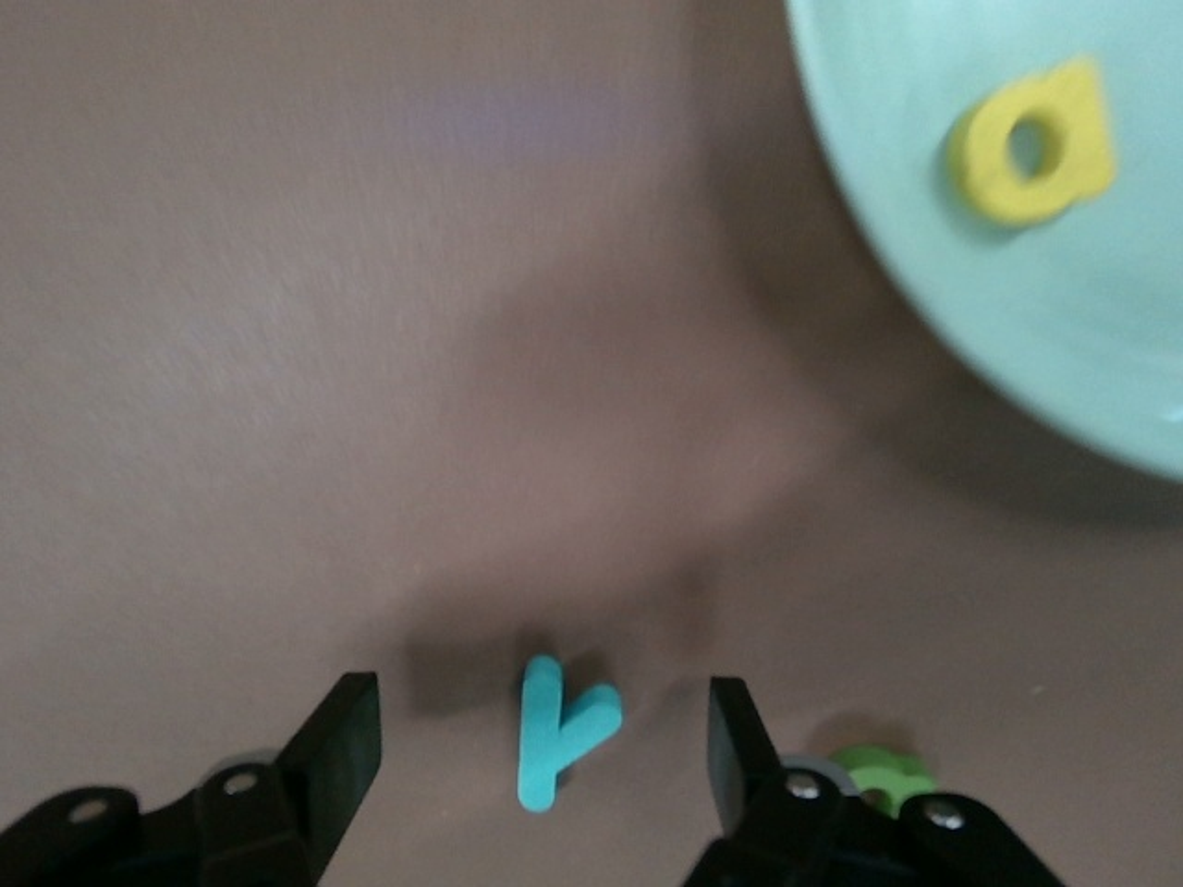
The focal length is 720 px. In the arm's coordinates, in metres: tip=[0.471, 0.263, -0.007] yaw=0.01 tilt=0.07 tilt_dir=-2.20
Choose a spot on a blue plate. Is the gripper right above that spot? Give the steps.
Blue plate: at (1061, 309)
Spot straight below the gripper: (549, 706)
Error right in the picture ≈ 0.101 m
Error up in the picture ≈ 0.088 m
Picture right, in the arm's axes = (cos(yaw), sin(yaw)) = (cos(0.01), sin(0.01)) = (1.000, 0.010)
Picture up, in the arm's axes = (-sin(yaw), cos(yaw)) = (-0.010, 1.000)
Move = error right × picture right + error up × picture up = 0.101 × (1.000, 0.010) + 0.088 × (-0.010, 1.000) = (0.100, 0.089) m
Goal = tip + move = (0.471, 0.263) + (0.100, 0.089) = (0.571, 0.352) m
Distance to move = √(0.100² + 0.089²) = 0.134 m
Lined up (within 0.02 m)? 0.134 ≥ 0.02, so no
